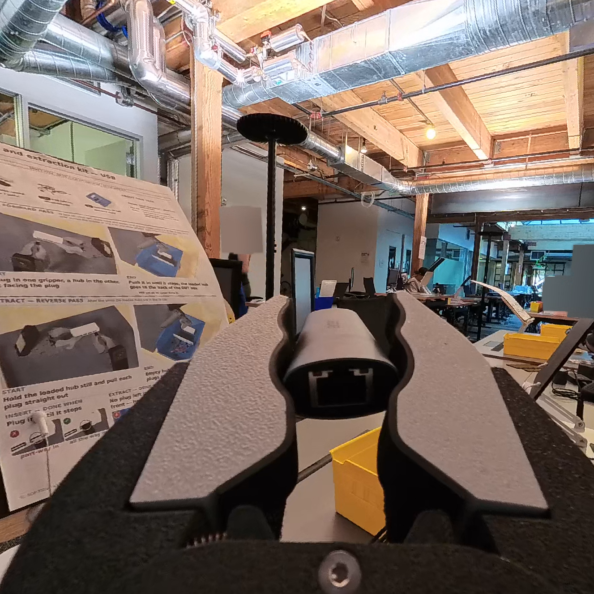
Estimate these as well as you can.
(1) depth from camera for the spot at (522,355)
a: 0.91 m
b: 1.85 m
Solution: b
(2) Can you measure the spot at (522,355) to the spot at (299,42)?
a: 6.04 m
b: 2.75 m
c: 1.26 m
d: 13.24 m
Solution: b
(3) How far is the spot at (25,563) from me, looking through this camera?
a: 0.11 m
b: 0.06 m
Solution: b
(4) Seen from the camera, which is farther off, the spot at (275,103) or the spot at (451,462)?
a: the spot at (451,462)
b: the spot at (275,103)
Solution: b
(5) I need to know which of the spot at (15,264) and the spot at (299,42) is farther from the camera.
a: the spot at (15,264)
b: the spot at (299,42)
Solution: b
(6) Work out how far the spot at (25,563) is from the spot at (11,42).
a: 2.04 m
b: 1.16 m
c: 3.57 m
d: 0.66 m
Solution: c
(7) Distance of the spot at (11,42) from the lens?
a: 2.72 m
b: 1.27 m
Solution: a
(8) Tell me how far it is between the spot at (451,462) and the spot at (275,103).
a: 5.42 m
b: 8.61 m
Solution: a
